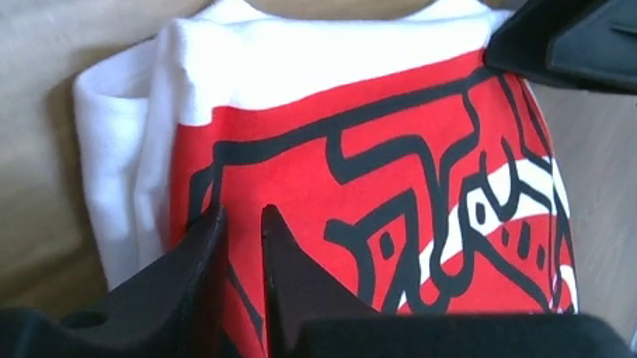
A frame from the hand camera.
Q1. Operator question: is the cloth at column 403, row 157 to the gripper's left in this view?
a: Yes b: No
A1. b

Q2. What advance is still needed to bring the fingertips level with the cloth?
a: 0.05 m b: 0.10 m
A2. a

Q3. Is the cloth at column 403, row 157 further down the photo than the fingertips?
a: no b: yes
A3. a

